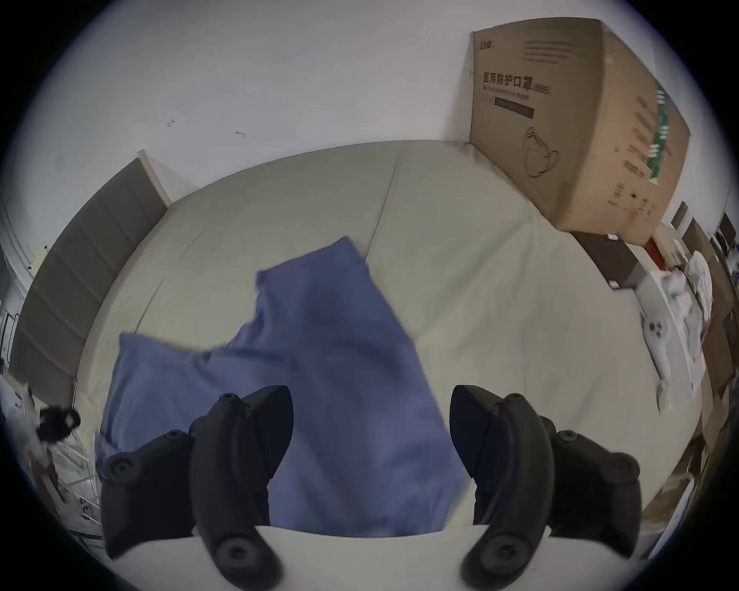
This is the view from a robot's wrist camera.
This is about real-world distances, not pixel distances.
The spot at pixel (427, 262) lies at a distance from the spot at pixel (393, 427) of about 219 mm.
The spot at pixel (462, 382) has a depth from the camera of 203 mm.
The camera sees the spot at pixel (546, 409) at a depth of 167 mm.
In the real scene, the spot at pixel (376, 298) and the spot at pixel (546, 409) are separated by 247 mm, point to point.
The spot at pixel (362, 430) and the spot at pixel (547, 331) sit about 253 mm from each other.
